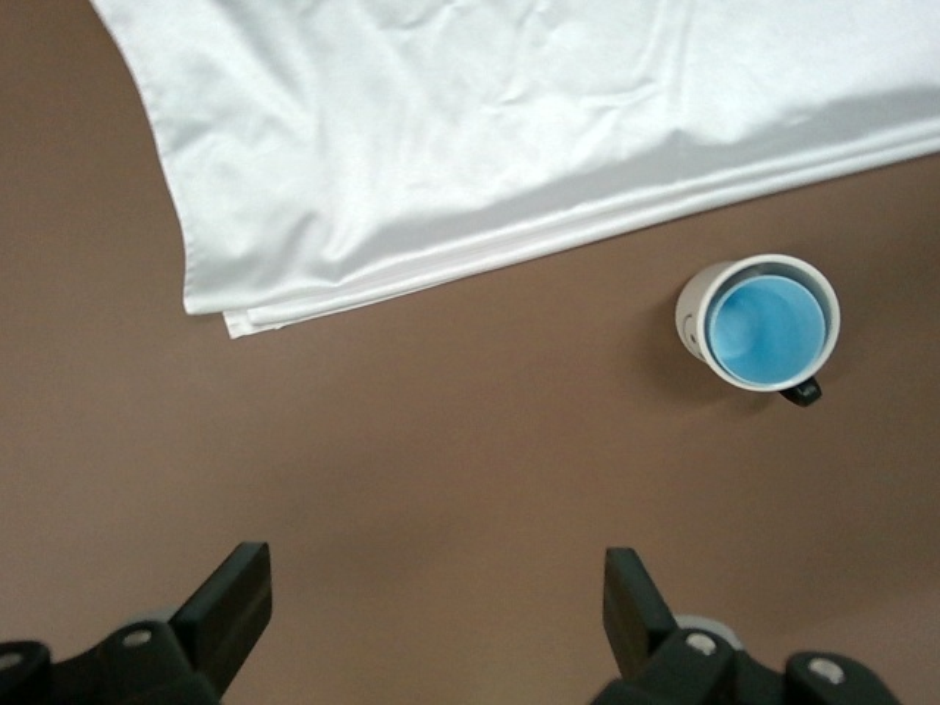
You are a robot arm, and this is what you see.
| alignment offset from the gripper's centerline to the blue cup near [765, 326] (meters; use signs: + is right and down) | [+0.237, -0.062] |
| approach-axis distance from the jaw tips to the blue cup near [765, 326] (meters) | 0.285 |
